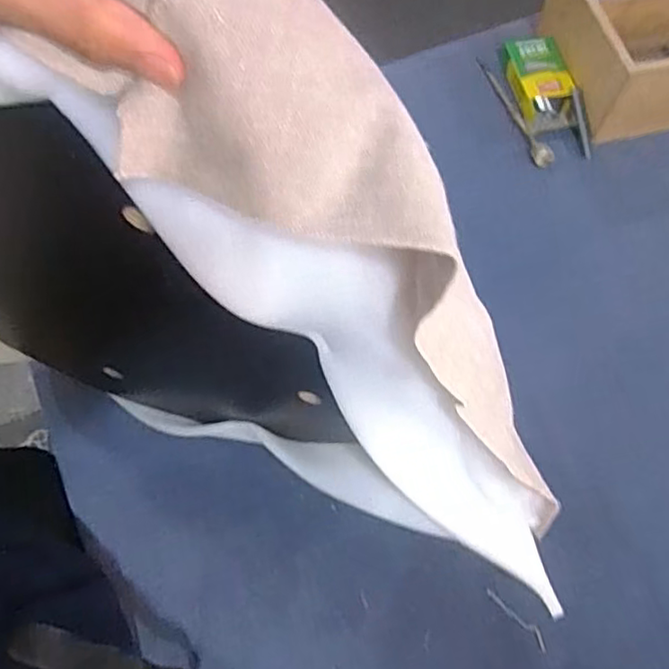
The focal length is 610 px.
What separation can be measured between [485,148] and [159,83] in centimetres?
65.5

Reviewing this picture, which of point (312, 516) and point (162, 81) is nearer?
point (162, 81)

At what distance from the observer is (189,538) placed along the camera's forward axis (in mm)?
659

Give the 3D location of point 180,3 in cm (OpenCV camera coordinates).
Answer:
(-4.9, -10.7, 19.6)

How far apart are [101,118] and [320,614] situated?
52.5cm

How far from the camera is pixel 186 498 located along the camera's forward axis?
670mm

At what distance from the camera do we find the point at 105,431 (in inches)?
26.46

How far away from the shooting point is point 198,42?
20.5 centimetres

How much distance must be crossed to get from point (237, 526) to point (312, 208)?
19.62 inches

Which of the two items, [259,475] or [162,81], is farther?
[259,475]

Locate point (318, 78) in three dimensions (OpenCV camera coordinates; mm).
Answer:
(-6, -97, 226)

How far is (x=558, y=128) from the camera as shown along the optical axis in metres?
0.809

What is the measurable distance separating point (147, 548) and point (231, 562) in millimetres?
84

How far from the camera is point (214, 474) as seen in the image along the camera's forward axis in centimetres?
67.8

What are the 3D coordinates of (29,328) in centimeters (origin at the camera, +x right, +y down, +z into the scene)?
(-29.1, -0.8, 62.3)

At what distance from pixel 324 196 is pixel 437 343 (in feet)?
0.432

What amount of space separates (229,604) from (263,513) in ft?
0.293

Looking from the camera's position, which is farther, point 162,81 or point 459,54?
point 459,54

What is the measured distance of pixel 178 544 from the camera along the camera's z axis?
0.656m

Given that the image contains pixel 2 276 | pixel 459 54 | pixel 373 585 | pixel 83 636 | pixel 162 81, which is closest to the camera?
pixel 162 81

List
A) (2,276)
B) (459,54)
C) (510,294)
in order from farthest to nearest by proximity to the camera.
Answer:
1. (459,54)
2. (510,294)
3. (2,276)

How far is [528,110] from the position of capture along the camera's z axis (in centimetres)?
80.6

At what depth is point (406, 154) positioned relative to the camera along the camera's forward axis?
0.243 meters
